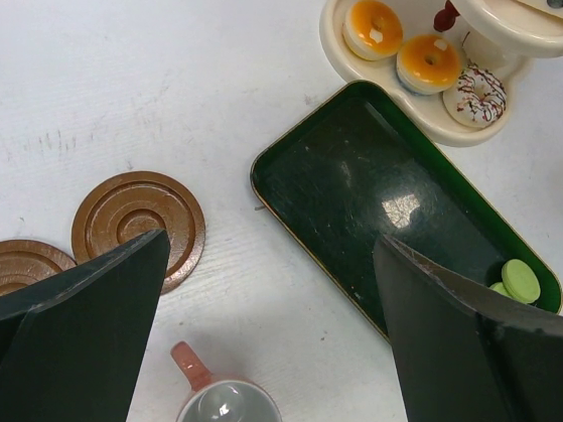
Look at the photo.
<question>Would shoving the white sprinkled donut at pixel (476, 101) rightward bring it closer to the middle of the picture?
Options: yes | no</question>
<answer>no</answer>
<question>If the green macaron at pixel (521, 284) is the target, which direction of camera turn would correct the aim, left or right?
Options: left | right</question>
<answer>right</answer>
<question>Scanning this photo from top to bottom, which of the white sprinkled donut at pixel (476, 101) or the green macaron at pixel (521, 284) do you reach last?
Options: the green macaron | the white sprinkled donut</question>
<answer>the green macaron</answer>
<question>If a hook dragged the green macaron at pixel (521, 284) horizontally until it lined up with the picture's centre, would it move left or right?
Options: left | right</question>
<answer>left</answer>
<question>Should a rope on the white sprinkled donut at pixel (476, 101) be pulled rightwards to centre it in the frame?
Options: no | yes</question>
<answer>no</answer>
